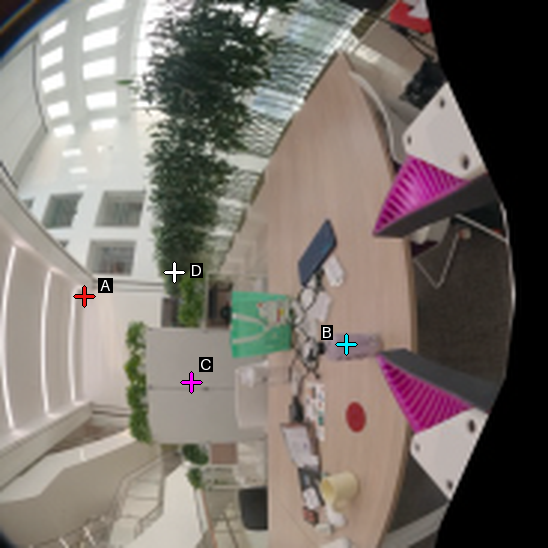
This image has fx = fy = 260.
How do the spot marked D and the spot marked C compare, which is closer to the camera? The spot marked C, by the look of it.
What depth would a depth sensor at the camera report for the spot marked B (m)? Approximately 0.56 meters.
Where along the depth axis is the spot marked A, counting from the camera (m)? It's roughly 6.50 meters from the lens.
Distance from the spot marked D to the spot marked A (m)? It's about 3.74 meters.
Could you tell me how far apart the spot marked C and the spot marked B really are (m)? I get 2.93 meters.
